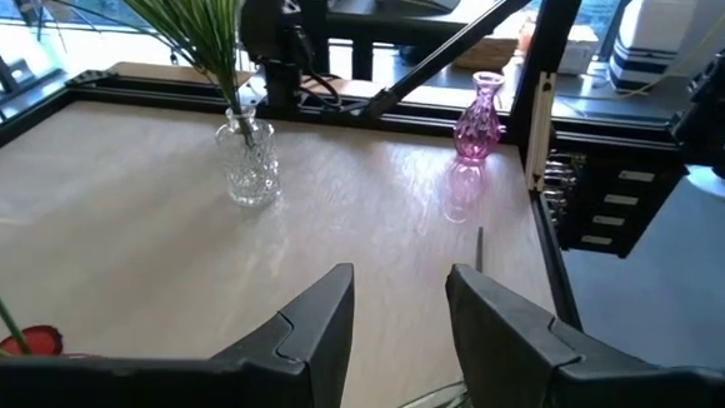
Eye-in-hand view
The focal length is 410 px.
[request] Depth of the spot at pixel (639, 30) from the viewer? I need it in m. A rough figure will do.
[reply] 2.4 metres
[request] Find the depth of the pink vase at pixel (479, 118). I need it in m. A rough figure will do.
[reply] 0.5 metres
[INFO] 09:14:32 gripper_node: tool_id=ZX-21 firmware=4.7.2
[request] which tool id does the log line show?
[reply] The tool id is ZX-21.
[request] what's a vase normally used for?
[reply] It's used to hold cut flowers or stems, usually in water.
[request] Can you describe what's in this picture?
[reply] A dark two-fingered gripper is over a pale tabletop with a clear glass vase holding green stems, a pink glass vase, and a red object at the left edge.
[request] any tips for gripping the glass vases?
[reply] Grip gently, they're breakable.
[request] Straight-line distance, the pink vase at pixel (479, 118) to the spot at pixel (631, 55)? I need it in m. A rough figure will do.
[reply] 2.6 metres
[request] Give an estimate of the distance between the spot at pixel (691, 35) and the spot at pixel (99, 41). I need it in m. A rough figure will do.
[reply] 4.3 metres
